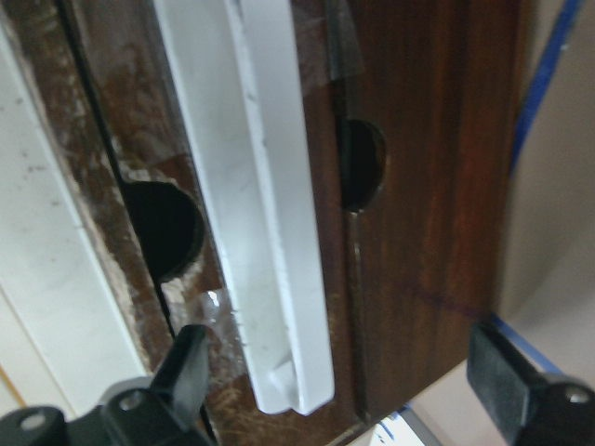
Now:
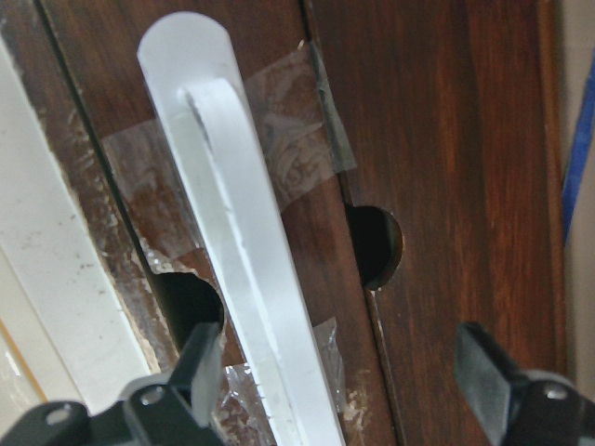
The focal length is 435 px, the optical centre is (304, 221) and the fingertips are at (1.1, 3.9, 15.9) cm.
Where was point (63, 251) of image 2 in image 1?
[5, 147]
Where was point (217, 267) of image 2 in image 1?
[202, 177]
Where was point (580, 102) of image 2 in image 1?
[548, 35]
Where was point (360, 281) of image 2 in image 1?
[341, 202]
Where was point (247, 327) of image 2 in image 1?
[232, 248]
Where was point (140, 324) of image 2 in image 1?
[108, 243]
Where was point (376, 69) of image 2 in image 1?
out of view
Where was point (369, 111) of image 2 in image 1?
[374, 12]
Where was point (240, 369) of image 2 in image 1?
[217, 294]
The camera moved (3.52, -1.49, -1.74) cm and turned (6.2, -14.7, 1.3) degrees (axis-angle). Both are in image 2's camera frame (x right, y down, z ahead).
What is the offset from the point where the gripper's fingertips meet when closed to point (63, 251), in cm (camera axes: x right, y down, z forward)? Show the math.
Match in image 1: (5, 147)
Lens distortion: small
With the camera's turn undone = (5, 147) rotated by (-6.2, 14.7, -1.3) degrees = (149, 206)
Parallax in x = 149 - 63 = 86 px
Pixels from centre = 149 - 304 = -155 px
Depth = (focal length * move right - pixels from centre * move ahead) / parallax = (435 * 3.52 - (-155) * (-1.74)) / 86 = (1531.2 - 269.7) / 86 = 1261.5 / 86 = 14.7 cm
Right of the camera = (x - centre x) * depth / focal length = (63 - 304) * 14.7 / 435 = -8.1 cm
Down from the camera = (y - centre y) * depth / focal length = (251 - 221) * 14.7 / 435 = 1.0 cm
From the fingertips = (right, down, depth) - fingertips = (-8.1, 1.0, 14.7) - (1.1, 3.9, 15.9) = (-9.2, -2.9, -1.2) cm
Between the fingers? no
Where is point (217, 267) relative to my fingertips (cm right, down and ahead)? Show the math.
Match in image 1: (202, 177)
Lens distortion: small
With the camera's turn undone = (202, 177) rotated by (-6.2, 14.7, -1.3) degrees = (315, 226)
Parallax in x = 315 - 217 = 98 px
Pixels from centre = 315 - 304 = 11 px
Depth = (focal length * move right - pixels from centre * move ahead) / parallax = (435 * 3.52 - 11 * (-1.74)) / 98 = (1531.2 - (-19.14)) / 98 = 1550.34 / 98 = 15.8 cm
Right of the camera = (x - centre x) * depth / focal length = (217 - 304) * 15.8 / 435 = -3.2 cm
Down from the camera = (y - centre y) * depth / focal length = (267 - 221) * 15.8 / 435 = 1.7 cm
From the fingertips = (right, down, depth) - fingertips = (-3.2, 1.7, 15.8) - (1.1, 3.9, 15.9) = (-4.3, -2.2, -0.1) cm
Between the fingers? no
